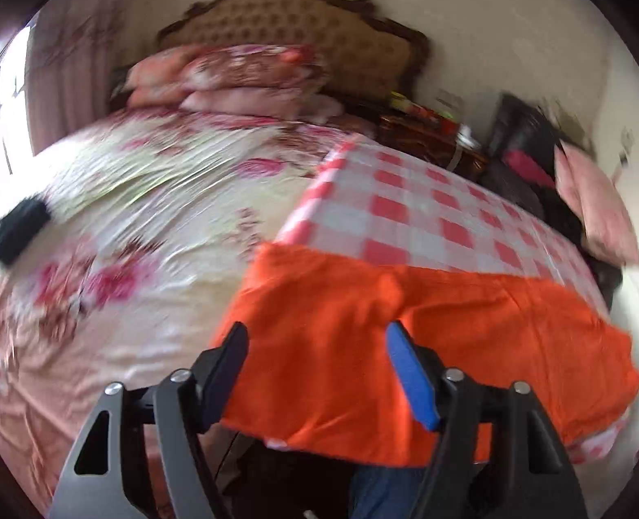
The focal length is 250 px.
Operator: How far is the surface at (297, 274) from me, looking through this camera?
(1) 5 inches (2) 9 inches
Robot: 2
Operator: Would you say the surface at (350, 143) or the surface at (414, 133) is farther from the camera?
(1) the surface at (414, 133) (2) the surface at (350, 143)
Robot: 1
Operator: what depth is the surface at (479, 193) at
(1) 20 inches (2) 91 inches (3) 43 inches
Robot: 1
